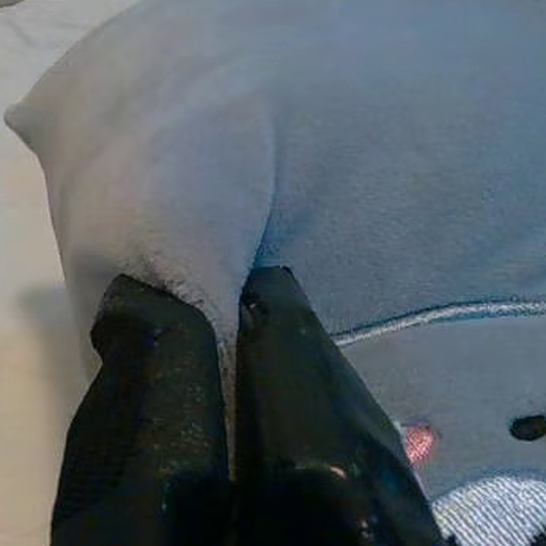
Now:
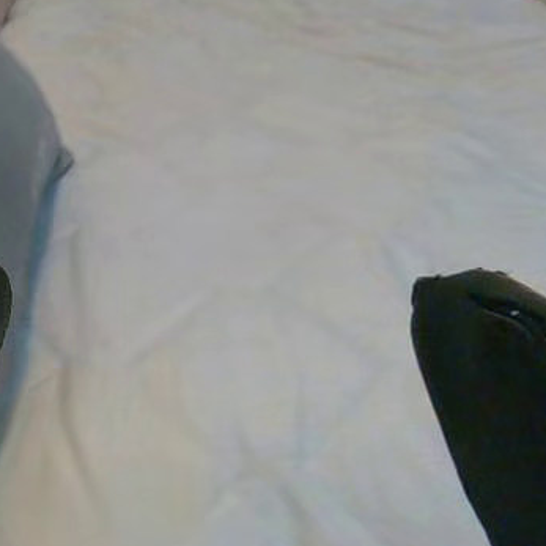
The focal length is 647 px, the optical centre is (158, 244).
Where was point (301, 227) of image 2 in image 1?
hidden
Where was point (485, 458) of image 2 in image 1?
on the gripper
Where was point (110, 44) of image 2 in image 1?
out of view
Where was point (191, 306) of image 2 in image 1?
hidden
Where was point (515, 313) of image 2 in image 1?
on the gripper
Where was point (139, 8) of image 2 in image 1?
out of view
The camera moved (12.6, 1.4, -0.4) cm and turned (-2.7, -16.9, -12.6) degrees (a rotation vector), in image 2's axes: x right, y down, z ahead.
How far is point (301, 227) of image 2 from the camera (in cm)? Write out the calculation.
In image 1: hidden, so can't triangulate
Depth by eye ≈ 47.5 cm
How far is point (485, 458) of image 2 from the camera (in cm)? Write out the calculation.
In image 1: it moves with the camera, so can't triangulate
Depth by eye ≈ 8.1 cm
